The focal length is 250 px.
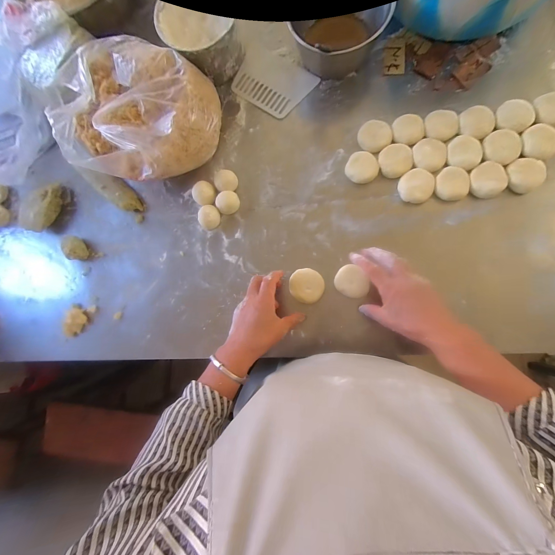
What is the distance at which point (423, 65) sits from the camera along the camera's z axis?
481 millimetres

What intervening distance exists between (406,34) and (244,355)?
67.5 cm

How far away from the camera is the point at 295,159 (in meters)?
0.502

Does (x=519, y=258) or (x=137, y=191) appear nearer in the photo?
(x=519, y=258)

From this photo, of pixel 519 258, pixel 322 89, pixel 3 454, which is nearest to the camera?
pixel 519 258

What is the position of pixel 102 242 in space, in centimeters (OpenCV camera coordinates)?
(-38.3, -7.7, 54.9)

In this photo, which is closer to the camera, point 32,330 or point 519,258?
point 519,258

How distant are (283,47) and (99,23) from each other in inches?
15.60

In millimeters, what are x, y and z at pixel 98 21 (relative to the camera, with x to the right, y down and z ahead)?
(-379, -543, 531)

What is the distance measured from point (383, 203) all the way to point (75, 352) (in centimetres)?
68.1

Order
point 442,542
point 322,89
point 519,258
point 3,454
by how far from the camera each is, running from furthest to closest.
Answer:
point 3,454, point 322,89, point 519,258, point 442,542

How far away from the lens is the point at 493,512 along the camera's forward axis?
0.488 feet

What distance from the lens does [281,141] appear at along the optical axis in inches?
20.03

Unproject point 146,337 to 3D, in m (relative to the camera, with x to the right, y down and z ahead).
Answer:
(-0.258, 0.118, 0.495)

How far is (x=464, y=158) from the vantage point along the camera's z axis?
437mm

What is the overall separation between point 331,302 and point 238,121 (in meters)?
0.417

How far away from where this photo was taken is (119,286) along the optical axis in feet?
1.728

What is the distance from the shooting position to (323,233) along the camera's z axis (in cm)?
47.7

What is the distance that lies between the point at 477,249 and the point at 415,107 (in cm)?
29.1

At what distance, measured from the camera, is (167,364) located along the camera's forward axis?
1171mm

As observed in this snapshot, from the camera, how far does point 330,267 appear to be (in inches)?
18.50

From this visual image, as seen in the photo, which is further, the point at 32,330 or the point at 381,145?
the point at 32,330

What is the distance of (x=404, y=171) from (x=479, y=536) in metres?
0.477
